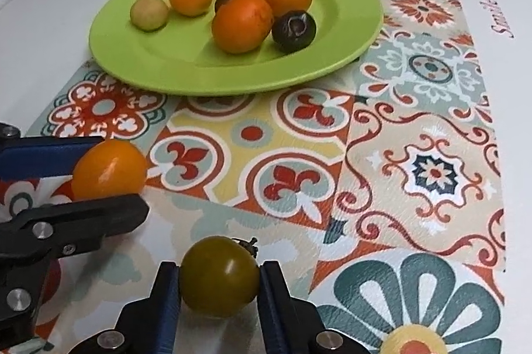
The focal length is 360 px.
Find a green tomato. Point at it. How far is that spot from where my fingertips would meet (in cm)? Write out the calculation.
Where the fingertips would meet: pixel (221, 273), depth ≈ 12.9 cm
Green tomato: pixel (220, 274), depth ≈ 10.9 cm
Ahead = object depth − fingertip depth = 10.9 − 12.9 = -2.0 cm
Right of the fingertips ≈ -0.1 cm
Down from the fingertips ≈ -0.5 cm
Straight-line distance = √(ahead² + right² + down²) = √((-2.0)² + (-0.1)² + (-0.5)²) = 2.1 cm
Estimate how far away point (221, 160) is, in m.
0.182
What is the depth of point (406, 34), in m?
0.230
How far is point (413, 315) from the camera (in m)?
0.123
